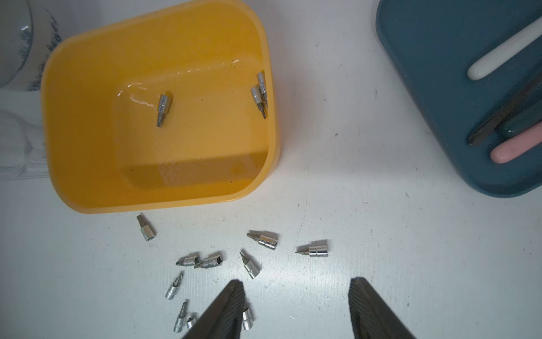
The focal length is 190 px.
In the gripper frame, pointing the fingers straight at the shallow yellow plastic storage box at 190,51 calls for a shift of 0.104 meters left and 0.108 meters up.
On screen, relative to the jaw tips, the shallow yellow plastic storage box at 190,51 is higher.
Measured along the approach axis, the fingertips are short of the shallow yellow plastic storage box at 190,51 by 0.183 meters.
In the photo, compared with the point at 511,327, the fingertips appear higher.
